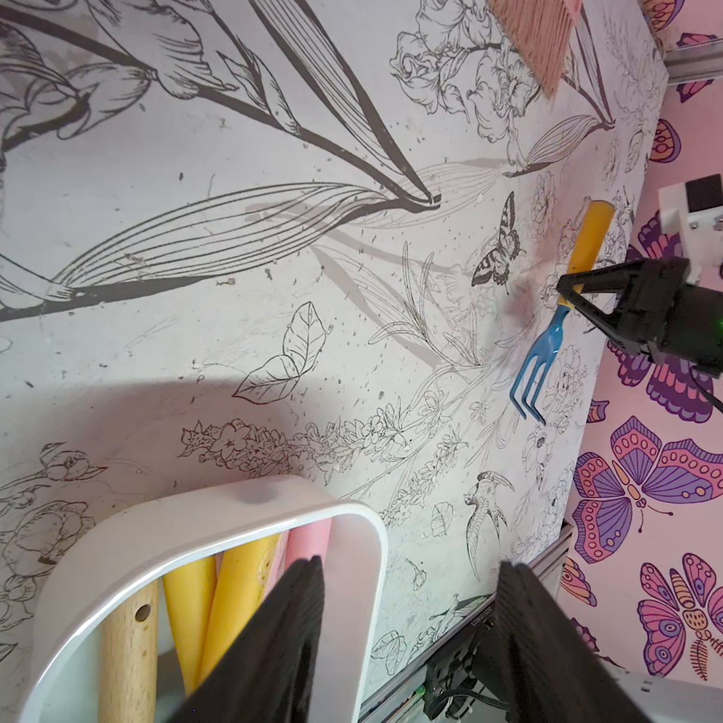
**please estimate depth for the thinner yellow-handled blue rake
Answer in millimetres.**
Around 452 mm

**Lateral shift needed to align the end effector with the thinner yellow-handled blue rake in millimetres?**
149 mm right

